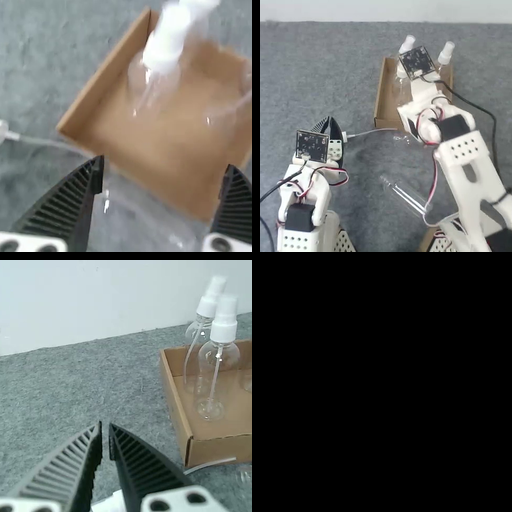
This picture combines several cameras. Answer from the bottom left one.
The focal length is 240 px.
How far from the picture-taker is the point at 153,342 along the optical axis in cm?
47.8

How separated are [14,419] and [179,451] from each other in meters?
0.246

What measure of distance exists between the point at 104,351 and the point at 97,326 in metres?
0.062

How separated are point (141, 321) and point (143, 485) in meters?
0.458

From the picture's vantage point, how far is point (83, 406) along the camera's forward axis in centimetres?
36.7

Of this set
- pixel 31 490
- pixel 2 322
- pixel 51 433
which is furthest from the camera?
pixel 2 322

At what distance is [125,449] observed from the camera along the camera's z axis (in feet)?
0.351

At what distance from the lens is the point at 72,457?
0.099 metres

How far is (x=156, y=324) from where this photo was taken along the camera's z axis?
0.518m

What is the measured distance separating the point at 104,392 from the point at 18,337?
0.798ft

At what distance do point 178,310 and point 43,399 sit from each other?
1.077ft

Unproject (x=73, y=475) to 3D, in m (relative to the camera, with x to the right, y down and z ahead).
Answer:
(-0.020, 0.034, 0.088)

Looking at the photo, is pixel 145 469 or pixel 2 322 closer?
pixel 145 469

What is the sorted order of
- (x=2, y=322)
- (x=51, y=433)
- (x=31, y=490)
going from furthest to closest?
(x=2, y=322)
(x=51, y=433)
(x=31, y=490)

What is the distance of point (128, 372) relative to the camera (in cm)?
42.1

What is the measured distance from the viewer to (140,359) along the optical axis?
44.5 cm

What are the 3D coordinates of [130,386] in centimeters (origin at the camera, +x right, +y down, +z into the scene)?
(0.7, 0.0, 39.3)

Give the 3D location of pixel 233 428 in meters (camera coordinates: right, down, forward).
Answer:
(0.141, 0.055, 0.310)

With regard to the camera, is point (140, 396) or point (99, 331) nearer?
point (140, 396)

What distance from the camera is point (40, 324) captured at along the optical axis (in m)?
0.483

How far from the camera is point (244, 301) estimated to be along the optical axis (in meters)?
0.510

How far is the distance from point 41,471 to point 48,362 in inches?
15.79

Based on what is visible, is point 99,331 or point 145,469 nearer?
point 145,469
